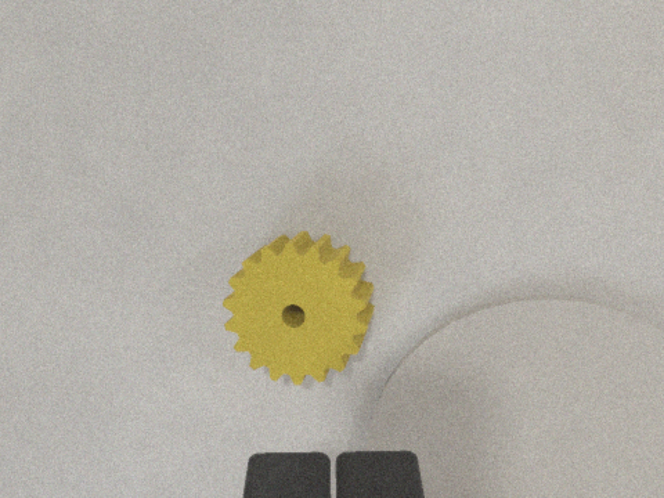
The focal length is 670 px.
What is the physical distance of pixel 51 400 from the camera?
0.185 m

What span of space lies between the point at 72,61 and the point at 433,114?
0.088 meters

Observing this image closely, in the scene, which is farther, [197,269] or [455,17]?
[197,269]

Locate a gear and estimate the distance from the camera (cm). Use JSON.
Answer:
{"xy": [307, 288], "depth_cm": 14.8}

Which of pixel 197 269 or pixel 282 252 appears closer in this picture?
pixel 282 252

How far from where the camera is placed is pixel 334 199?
0.520ft

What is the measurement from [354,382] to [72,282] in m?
0.078

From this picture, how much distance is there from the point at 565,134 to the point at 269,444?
0.349 feet

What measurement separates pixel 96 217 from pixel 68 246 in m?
0.012

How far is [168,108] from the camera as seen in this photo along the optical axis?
161mm

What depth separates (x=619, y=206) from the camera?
0.483 ft

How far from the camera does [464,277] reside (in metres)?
0.157

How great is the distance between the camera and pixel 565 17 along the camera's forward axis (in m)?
0.141

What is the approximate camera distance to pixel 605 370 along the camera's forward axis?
0.497 feet

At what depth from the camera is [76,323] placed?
178mm

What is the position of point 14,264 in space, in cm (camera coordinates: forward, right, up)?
(17.8, -8.4, -0.4)

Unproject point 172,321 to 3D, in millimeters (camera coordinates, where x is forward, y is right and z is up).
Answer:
(173, -41, -19)
